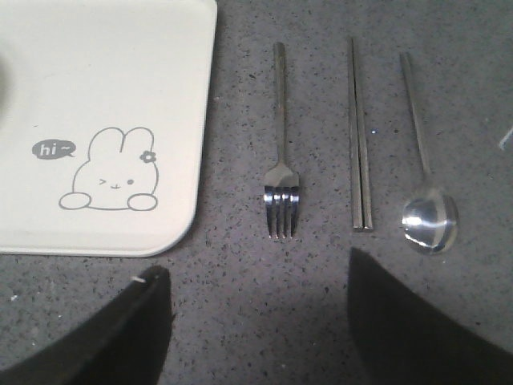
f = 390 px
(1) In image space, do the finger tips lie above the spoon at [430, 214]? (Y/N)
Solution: N.
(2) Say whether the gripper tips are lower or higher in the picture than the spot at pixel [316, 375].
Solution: Higher.
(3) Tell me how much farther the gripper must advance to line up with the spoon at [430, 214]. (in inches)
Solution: 5.9
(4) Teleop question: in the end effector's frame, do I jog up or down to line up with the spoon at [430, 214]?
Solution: down
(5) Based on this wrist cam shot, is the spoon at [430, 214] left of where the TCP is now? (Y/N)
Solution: N.
